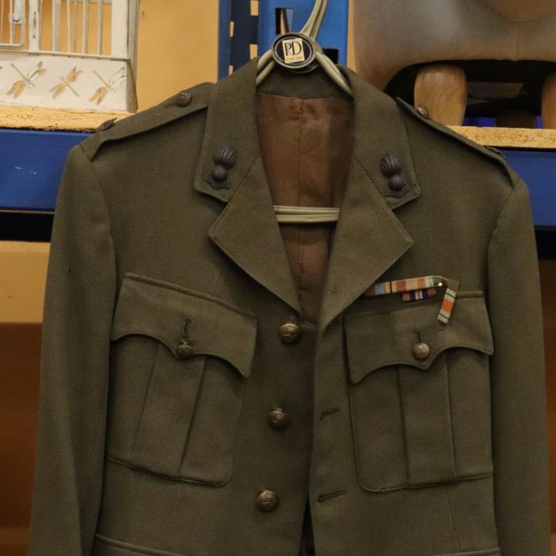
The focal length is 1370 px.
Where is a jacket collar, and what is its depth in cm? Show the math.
Position in the image: (254, 199)
Edges: (206, 125), (399, 256)
Size in the image = √((399 − 206)² + (256 − 125)²) = 233 px
Physical size ≈ 22.6 cm
Depth = focal length × physical size ÷ size in the image = 1370 × 22.6 ÷ 233 = 132.9 cm
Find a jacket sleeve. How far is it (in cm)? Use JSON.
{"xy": [66, 477], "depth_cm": 130.4}
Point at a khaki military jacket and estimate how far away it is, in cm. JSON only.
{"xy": [287, 483], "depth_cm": 134.8}
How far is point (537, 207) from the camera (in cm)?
140.1
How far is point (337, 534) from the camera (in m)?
1.339
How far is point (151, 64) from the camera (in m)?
2.061
